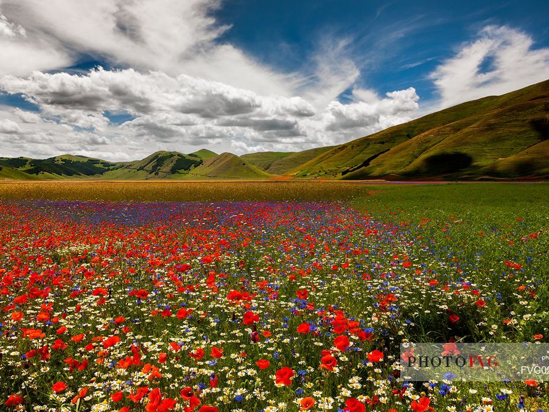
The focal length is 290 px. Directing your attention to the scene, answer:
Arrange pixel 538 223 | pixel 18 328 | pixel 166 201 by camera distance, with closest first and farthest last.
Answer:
pixel 18 328, pixel 538 223, pixel 166 201

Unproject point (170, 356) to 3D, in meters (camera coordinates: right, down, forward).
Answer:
(-1.49, 2.15, 4.10)

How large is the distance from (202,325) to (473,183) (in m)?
55.0

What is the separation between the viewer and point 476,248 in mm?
9056

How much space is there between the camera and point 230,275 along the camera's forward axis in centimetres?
749

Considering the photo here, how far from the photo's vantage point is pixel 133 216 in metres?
17.5

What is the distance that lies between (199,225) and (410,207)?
15.9 meters

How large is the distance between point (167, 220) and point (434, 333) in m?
14.0

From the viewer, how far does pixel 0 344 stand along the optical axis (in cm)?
412

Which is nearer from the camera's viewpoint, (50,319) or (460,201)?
(50,319)

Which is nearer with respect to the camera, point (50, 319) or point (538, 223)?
point (50, 319)

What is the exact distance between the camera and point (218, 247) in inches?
401

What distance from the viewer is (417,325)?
458cm

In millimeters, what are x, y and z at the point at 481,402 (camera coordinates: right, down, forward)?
(2206, 2100, 3124)

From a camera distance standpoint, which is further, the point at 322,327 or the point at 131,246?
the point at 131,246

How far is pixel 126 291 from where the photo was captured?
254 inches

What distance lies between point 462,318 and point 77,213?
21.6 meters

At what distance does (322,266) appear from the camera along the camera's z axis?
784 cm

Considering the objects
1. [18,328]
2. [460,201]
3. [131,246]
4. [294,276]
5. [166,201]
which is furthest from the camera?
[166,201]

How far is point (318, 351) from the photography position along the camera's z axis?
412cm

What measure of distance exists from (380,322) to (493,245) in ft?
21.9

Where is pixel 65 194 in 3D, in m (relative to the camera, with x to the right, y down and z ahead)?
(-24.68, -1.28, 33.42)

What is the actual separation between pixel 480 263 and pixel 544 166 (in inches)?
3626
